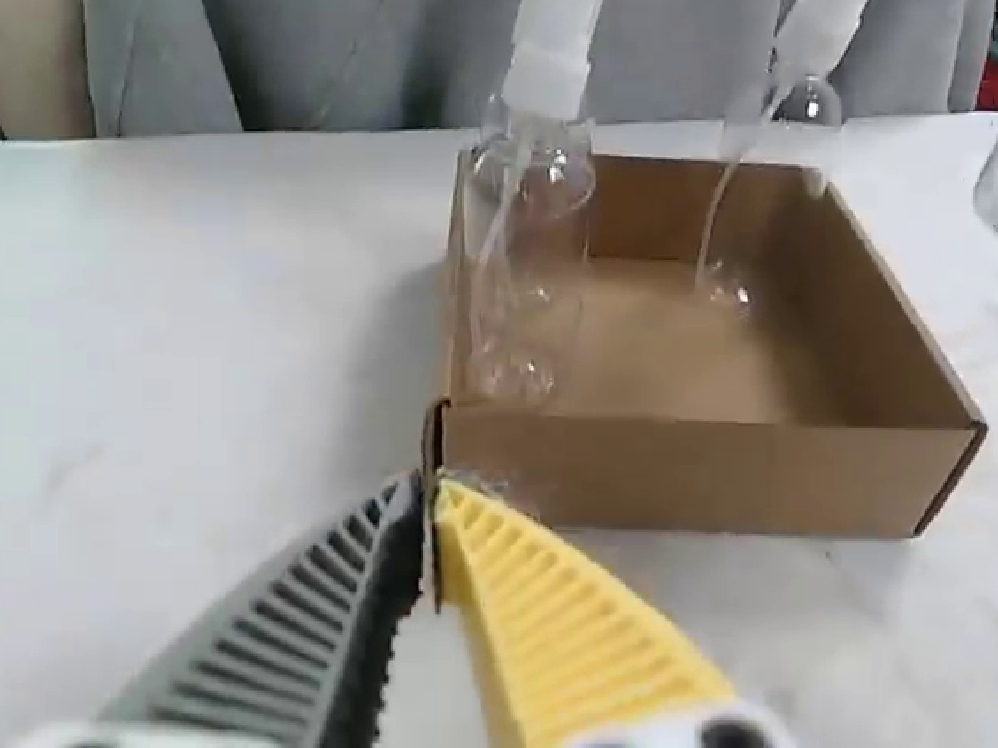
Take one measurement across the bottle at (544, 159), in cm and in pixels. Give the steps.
True size ≈ 4.2 cm
Endpoints: (475, 152), (591, 164)
Apparent size = √((591 − 475)² + (164 − 152)²) = 117 px
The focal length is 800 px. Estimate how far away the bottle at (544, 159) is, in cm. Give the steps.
Depth = focal length × true size ÷ apparent size = 800 × 4.2 ÷ 117 = 28.7 cm
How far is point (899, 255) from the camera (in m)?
0.424
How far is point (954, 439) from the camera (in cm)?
25.0
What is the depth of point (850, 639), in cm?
25.2
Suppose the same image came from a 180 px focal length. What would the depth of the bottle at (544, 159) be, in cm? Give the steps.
Depth = focal length × true size ÷ apparent size = 180 × 4.2 ÷ 117 = 6.5 cm
